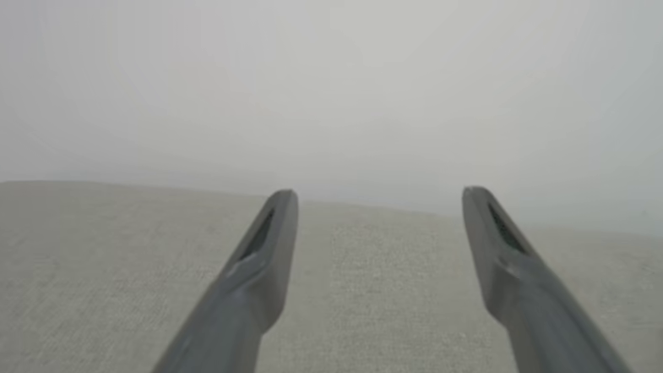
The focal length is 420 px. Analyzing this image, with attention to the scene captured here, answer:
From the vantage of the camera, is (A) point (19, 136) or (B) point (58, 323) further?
(A) point (19, 136)

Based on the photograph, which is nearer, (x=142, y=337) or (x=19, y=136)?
(x=142, y=337)

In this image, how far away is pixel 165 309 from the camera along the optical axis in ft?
0.965

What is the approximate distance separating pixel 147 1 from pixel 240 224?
234mm

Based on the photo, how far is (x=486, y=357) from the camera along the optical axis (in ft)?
0.843

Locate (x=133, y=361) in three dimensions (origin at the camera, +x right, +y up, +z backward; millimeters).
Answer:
(-112, -99, -262)

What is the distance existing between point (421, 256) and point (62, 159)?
1.370 feet

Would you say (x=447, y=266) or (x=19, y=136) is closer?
(x=447, y=266)

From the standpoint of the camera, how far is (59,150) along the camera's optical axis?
0.497 metres

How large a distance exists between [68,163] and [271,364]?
383 millimetres

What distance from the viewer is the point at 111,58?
0.435m

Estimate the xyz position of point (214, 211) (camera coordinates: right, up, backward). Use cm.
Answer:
(-10.3, -2.1, -39.2)

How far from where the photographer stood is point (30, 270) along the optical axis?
0.327 meters

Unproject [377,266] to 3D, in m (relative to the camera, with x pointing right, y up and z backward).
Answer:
(0.036, -0.061, -0.326)

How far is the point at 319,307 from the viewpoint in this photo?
29.3 cm

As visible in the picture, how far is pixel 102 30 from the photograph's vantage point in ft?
1.378

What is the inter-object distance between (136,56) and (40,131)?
0.493 ft

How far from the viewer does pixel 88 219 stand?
38.1 cm

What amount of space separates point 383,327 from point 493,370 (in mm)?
71

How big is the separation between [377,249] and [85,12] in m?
0.359

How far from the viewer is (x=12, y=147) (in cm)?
49.9
